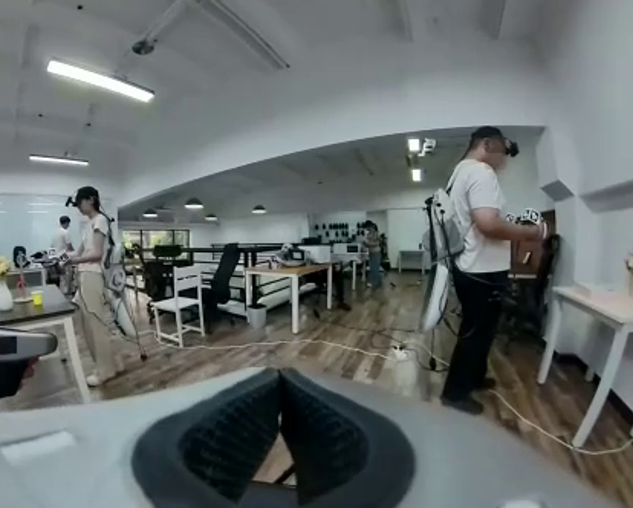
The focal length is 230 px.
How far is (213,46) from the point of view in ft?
7.054

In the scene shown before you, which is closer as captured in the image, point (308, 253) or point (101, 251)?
point (101, 251)

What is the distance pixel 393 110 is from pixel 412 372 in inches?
99.42

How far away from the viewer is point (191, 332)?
2491mm

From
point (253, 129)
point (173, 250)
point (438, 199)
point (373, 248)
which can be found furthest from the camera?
point (373, 248)

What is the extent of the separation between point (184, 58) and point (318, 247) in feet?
10.764

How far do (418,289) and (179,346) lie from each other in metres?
4.834

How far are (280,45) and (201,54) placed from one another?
1.086m

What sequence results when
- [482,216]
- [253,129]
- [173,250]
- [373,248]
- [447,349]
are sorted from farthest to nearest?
1. [373,248]
2. [253,129]
3. [173,250]
4. [447,349]
5. [482,216]

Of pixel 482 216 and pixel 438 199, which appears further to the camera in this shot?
pixel 438 199

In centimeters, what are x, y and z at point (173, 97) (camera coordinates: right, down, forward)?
(-236.4, -273.4, 303.4)

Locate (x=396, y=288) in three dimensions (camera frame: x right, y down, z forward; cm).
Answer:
(186.8, 78.8, 526.0)

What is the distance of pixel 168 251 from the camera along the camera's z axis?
2.479 metres

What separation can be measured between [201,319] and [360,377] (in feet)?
5.974

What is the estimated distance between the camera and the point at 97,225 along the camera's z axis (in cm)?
130.5

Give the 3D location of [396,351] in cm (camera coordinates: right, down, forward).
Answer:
(82.3, 96.8, 219.9)

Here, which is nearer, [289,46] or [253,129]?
[289,46]

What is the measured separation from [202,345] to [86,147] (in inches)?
228.73

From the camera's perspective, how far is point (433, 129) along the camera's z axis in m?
2.060

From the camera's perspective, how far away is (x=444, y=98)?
6.472 feet

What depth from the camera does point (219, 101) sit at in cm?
311.7

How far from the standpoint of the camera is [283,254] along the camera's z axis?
2.920m

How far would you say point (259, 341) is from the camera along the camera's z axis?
7.811 ft
